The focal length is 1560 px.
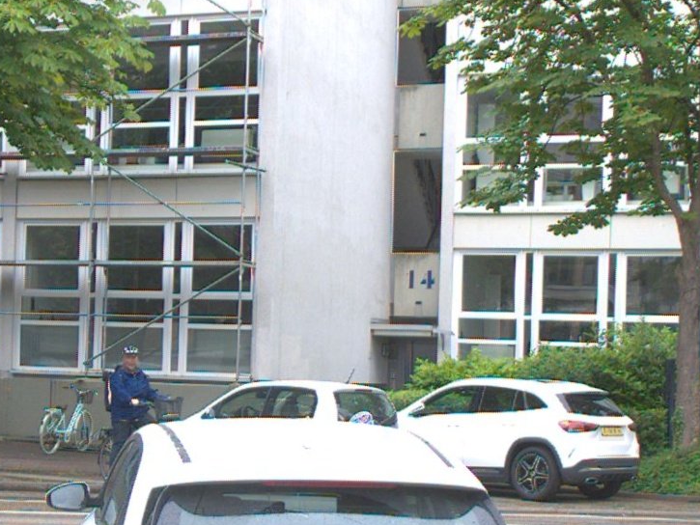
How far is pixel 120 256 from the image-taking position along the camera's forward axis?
35.4 metres

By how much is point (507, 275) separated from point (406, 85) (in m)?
5.28

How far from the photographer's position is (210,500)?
16.7 feet

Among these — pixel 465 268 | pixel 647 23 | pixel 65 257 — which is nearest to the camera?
pixel 647 23

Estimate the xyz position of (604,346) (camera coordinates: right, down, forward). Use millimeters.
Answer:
(5493, 1757, 34364)

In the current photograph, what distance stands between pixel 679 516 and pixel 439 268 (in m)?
16.7

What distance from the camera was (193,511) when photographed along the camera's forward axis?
204 inches

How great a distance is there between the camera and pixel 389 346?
3644 centimetres

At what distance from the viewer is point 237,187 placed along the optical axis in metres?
29.5

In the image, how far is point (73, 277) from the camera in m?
33.3

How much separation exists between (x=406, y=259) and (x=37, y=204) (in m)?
9.57

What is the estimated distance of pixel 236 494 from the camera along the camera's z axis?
513 cm

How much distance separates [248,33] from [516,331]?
9.88m

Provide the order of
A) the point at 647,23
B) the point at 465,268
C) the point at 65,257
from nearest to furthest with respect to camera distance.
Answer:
the point at 647,23 → the point at 65,257 → the point at 465,268

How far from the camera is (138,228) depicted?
1208 inches

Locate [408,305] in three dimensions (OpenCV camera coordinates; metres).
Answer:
(1.36, 0.96, 36.52)

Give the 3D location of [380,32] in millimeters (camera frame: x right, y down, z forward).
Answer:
(663, -4924, 35684)

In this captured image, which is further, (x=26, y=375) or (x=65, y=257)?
(x=65, y=257)

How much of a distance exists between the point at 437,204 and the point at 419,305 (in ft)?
25.2

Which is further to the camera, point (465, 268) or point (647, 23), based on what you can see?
point (465, 268)

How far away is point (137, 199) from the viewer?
3019 centimetres

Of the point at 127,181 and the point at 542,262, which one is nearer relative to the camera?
the point at 127,181

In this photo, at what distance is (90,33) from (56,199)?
1015 centimetres
